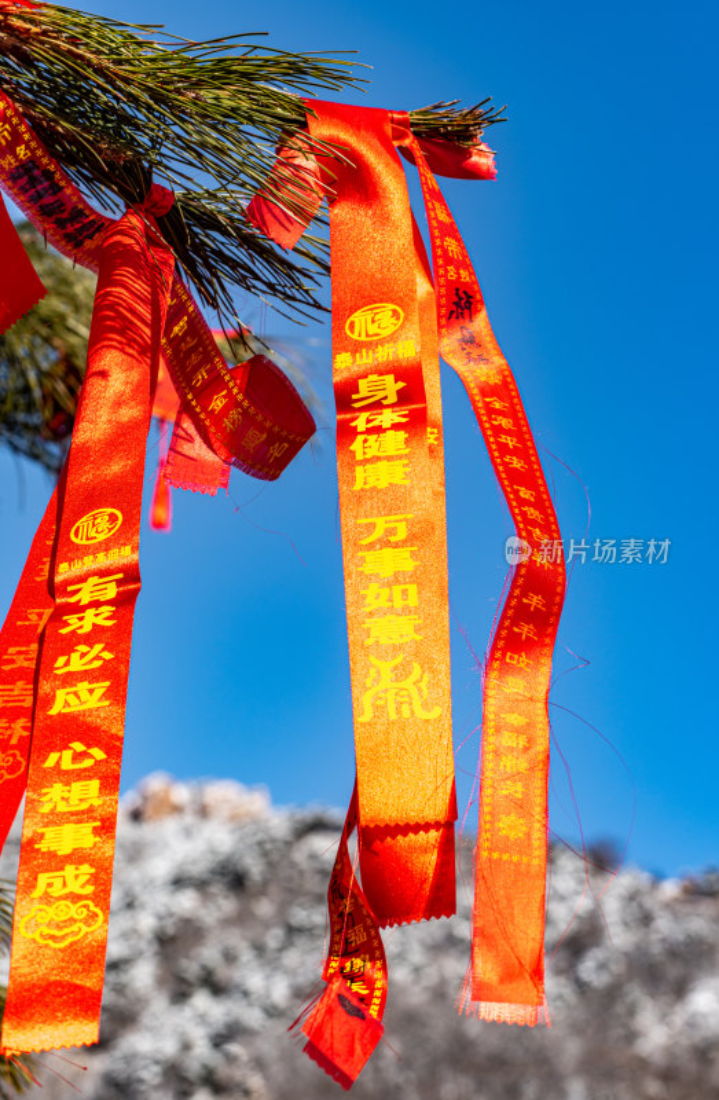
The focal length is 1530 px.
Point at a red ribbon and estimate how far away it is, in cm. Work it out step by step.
Location: (531, 521)
Endpoints: (393, 116), (545, 1016)
Span in the image = √((545 - 393)² + (1016 - 116)²) = 913 px
Physical span ≈ 43.3 cm
Distance = focal length × physical span / span in the image = 1530 × 43.3 / 913 = 72.6 cm
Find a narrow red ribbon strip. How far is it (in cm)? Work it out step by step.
Location: (349, 974)
Endpoints: (344, 1086), (355, 789)
Span in the image = √((355 - 344)² + (1086 - 789)²) = 297 px
Physical span ≈ 13.6 cm
Distance = focal length × physical span / span in the image = 1530 × 13.6 / 297 = 70.1 cm
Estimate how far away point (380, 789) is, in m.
0.671
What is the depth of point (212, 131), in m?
0.787
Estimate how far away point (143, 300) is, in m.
0.782
